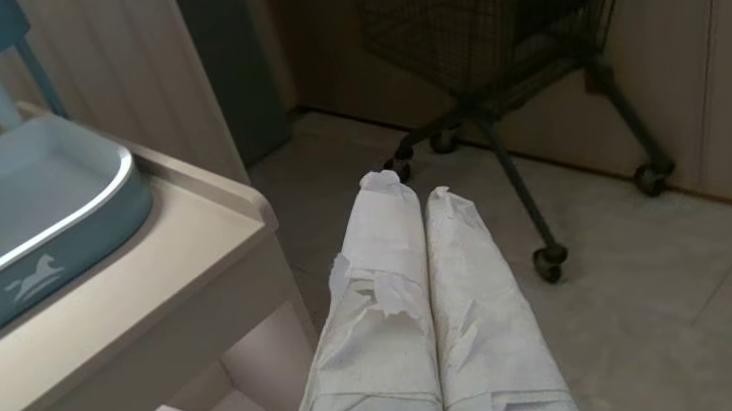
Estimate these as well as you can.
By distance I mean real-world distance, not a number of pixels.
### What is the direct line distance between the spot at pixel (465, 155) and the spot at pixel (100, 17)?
approximately 1.47 metres

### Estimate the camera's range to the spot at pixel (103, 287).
approximately 0.64 metres

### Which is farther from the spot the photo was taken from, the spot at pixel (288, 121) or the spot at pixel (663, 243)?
the spot at pixel (288, 121)

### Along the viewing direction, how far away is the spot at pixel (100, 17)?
approximately 1.19 metres

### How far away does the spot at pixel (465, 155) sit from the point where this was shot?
approximately 2.40 metres

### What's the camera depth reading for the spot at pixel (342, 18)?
approximately 2.48 metres

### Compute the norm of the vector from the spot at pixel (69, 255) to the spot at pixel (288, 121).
approximately 2.36 metres

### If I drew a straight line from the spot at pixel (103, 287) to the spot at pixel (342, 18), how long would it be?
approximately 2.00 metres

